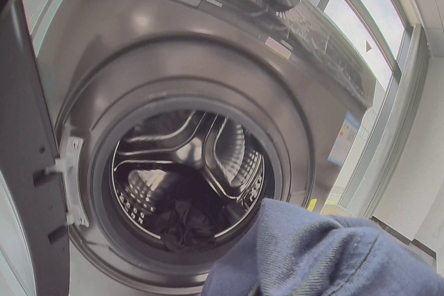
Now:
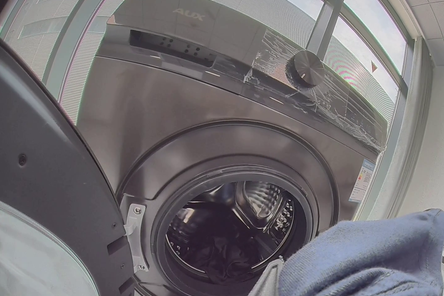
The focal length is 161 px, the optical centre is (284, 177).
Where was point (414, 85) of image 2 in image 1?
[408, 72]
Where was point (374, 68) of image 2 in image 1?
[369, 48]
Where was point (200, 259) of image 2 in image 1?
[159, 225]
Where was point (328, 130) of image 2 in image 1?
[303, 63]
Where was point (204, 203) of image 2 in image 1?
[171, 165]
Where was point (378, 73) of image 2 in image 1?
[371, 54]
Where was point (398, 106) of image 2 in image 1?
[390, 89]
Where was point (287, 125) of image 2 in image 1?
[251, 48]
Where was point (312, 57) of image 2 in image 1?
out of view
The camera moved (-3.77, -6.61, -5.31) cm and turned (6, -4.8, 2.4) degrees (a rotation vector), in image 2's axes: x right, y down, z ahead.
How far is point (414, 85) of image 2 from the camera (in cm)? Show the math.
Same point in image 1: (408, 72)
Lens distortion: too large to triangulate
Depth ≈ 145.3 cm
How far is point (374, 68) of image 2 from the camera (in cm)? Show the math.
Same point in image 1: (369, 48)
Lens distortion: too large to triangulate
Depth ≈ 133.6 cm
